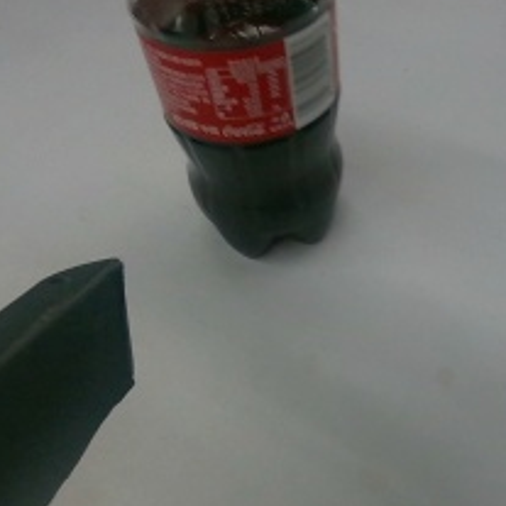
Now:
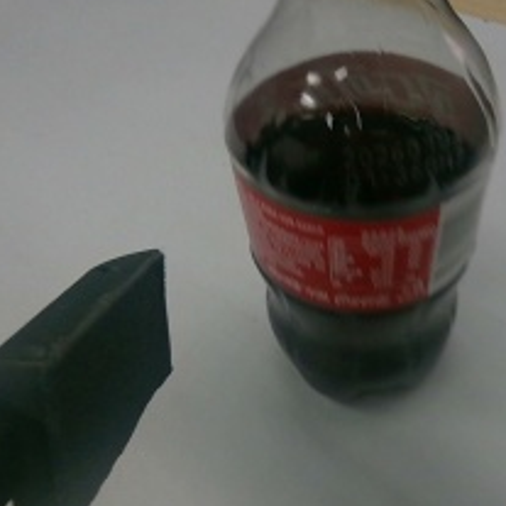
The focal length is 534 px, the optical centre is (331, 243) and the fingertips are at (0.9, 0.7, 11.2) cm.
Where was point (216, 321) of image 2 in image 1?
[153, 211]
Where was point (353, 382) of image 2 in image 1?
[258, 231]
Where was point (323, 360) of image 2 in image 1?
[233, 213]
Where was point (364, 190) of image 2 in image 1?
[222, 22]
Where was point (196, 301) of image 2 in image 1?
[136, 198]
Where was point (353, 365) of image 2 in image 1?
[254, 212]
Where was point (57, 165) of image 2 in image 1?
[10, 105]
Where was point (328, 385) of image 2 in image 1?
[242, 239]
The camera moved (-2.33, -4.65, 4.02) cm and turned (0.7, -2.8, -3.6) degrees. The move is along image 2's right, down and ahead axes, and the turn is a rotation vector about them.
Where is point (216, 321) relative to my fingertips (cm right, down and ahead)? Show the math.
In image 1: (153, 211)
Lens distortion: small
Corrected for the turn = (153, 211) rotated by (-0.7, 2.8, 3.6) degrees = (184, 208)
Parallax in y = 208 - 321 = -113 px
Pixels from centre = 208 - 243 = -35 px
Depth = (focal length * move down - pixels from centre * move ahead) / parallax = (534 * (-4.65) - (-35) * 4.02) / (-113) = (-2483.1 - (-140.7)) / (-113) = -2342.4 / (-113) = 20.7 cm
Right of the camera = (x - centre x) * depth / focal length = (216 - 331) * 20.7 / 534 = -4.5 cm
Down from the camera = (y - centre y) * depth / focal length = (321 - 243) * 20.7 / 534 = 3.0 cm
Offset = (right, down, depth) - fingertips = (-4.5, 3.0, 20.7) - (0.9, 0.7, 11.2) = (-5.4, 2.3, 9.5) cm
Would closing now pinch that exact spot? no
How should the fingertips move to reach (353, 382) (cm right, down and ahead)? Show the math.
In image 1: (258, 231)
Lens distortion: small
Corrected for the turn = (258, 231) rotated by (-0.7, 2.8, 3.6) degrees = (285, 234)
Parallax in y = 234 - 382 = -148 px
Pixels from centre = 234 - 243 = -9 px
Depth = (focal length * move down - pixels from centre * move ahead) / parallax = (534 * (-4.65) - (-9) * 4.02) / (-148) = (-2483.1 - (-36.18)) / (-148) = -2446.92 / (-148) = 16.5 cm
Right of the camera = (x - centre x) * depth / focal length = (353 - 331) * 16.5 / 534 = 0.7 cm
Down from the camera = (y - centre y) * depth / focal length = (382 - 243) * 16.5 / 534 = 4.3 cm
Offset = (right, down, depth) - fingertips = (0.7, 4.3, 16.5) - (0.9, 0.7, 11.2) = (-0.2, 3.6, 5.3) cm
Would closing now pinch that exact spot? no
